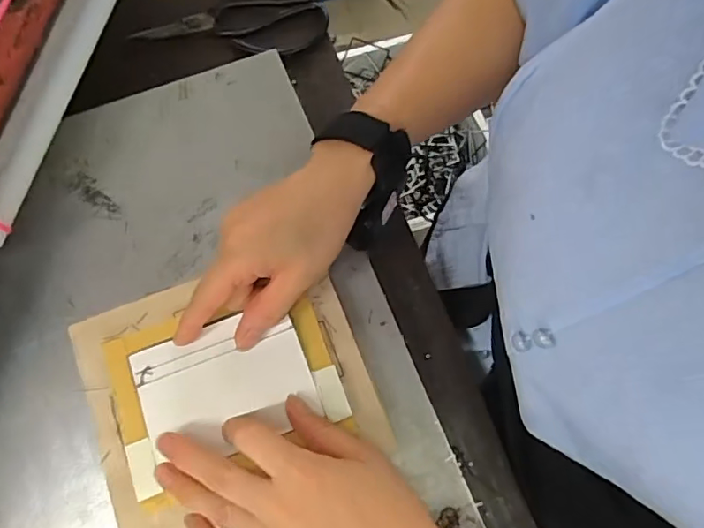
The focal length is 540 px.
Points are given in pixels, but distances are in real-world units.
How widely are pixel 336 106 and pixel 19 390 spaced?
334mm

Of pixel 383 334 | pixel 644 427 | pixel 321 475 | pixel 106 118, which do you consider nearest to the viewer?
pixel 644 427

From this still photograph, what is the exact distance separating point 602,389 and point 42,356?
36.2cm

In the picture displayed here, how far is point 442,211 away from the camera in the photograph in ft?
1.818

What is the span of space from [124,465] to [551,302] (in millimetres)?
278

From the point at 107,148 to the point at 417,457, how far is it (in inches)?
12.98

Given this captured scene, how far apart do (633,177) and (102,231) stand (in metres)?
0.356

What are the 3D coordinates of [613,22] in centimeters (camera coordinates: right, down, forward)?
(11.7, -10.8, 24.0)

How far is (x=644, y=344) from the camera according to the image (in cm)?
25.1

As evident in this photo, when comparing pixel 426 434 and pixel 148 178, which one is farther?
pixel 148 178

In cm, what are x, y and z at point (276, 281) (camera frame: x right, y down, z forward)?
(-4.7, 1.1, 32.8)

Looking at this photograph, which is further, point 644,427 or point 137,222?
point 137,222

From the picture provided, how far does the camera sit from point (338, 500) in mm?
283

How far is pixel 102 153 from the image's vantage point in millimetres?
420

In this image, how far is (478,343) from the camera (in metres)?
0.427

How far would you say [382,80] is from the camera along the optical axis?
1.214 feet

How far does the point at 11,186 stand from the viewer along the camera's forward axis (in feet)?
1.159

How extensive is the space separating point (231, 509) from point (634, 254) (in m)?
0.245

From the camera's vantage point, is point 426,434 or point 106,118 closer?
point 426,434

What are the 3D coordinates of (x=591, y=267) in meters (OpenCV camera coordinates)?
(0.119, 0.002, 0.267)

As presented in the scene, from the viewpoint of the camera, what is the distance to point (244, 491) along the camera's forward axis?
0.292 meters

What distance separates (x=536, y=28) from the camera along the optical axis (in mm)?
341

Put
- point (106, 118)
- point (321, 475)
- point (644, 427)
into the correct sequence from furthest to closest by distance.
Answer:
1. point (106, 118)
2. point (321, 475)
3. point (644, 427)
